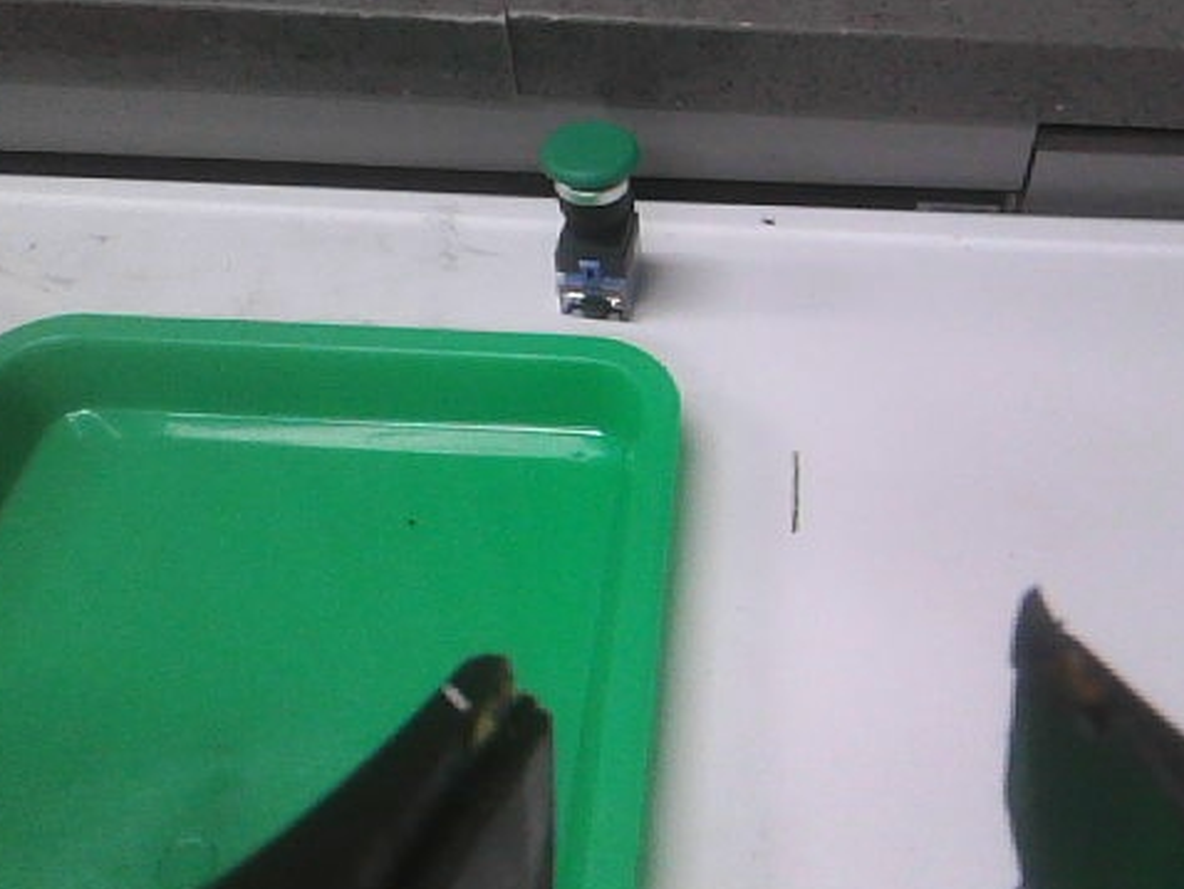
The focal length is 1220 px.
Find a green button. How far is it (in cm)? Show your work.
Pixel: (588, 157)
Endpoints: (541, 157), (637, 157)
Apparent span = 637 - 541 = 96 px
Real span ~ 3.7 cm
Distance from the camera = focal length * real span / apparent span = 1220 * 3.7 / 96 = 47.0 cm
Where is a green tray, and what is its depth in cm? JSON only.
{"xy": [246, 531], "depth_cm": 43.1}
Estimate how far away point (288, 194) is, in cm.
56.0
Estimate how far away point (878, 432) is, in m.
0.474
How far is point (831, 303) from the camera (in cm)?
52.2
